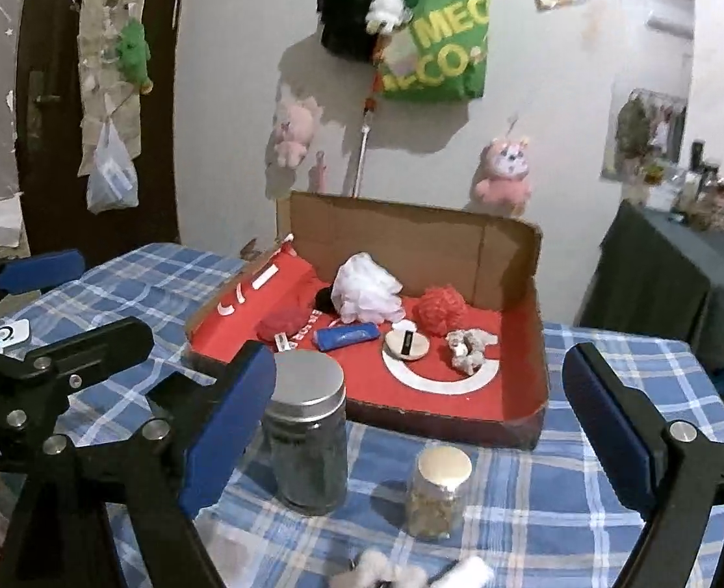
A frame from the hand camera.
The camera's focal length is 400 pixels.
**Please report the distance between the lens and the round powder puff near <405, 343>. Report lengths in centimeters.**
46.3 cm

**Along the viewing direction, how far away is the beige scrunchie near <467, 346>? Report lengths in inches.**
17.5 in

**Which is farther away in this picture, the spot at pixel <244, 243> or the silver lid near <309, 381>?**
the spot at pixel <244, 243>

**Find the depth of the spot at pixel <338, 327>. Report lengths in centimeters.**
47.5 cm

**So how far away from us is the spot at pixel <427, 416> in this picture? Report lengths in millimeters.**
328 mm

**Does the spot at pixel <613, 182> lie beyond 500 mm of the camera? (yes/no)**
yes

